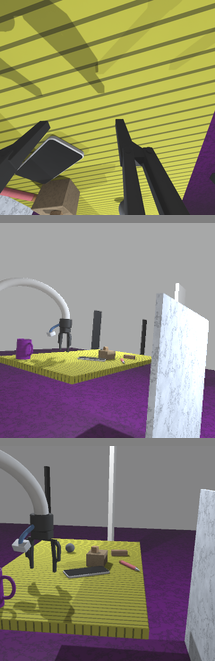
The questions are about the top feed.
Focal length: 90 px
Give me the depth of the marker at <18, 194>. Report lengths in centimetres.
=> 25.1 cm
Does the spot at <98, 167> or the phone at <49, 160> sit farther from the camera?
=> the spot at <98, 167>
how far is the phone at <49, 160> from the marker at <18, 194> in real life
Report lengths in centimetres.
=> 19.3 cm
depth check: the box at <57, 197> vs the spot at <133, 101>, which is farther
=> the box at <57, 197>
